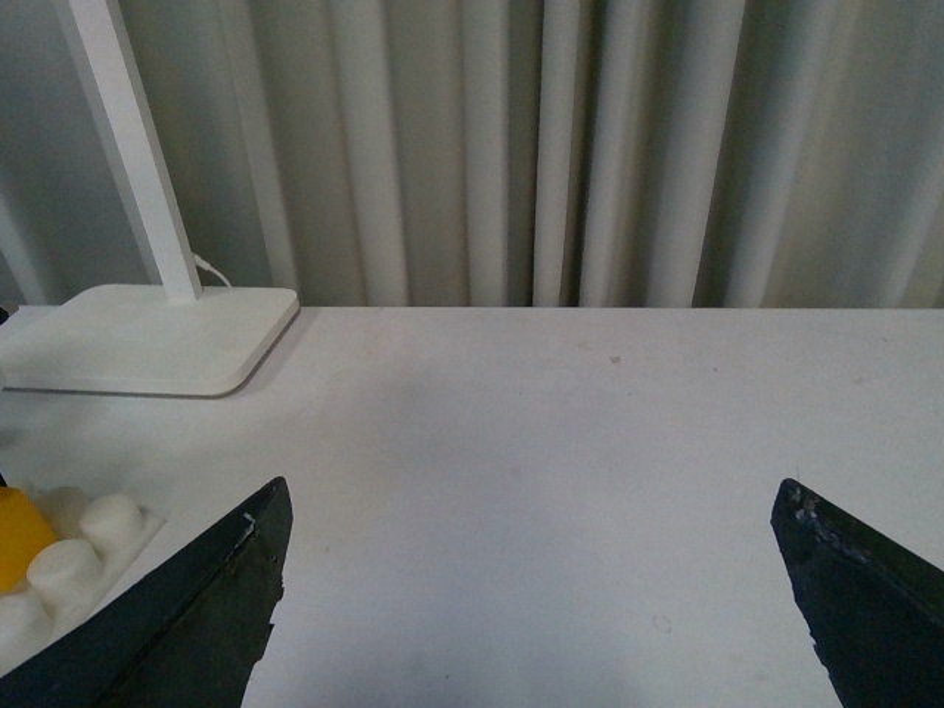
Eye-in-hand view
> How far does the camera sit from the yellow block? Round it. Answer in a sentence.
The picture puts the yellow block at a depth of 0.27 metres.
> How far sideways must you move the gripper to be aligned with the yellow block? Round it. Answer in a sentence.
The left/right displacement of the yellow block relative to the tool tip is 0.22 metres left.
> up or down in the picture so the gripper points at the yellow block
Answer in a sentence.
Aiming the end effector at the yellow block requires, in the camera image, a move down.
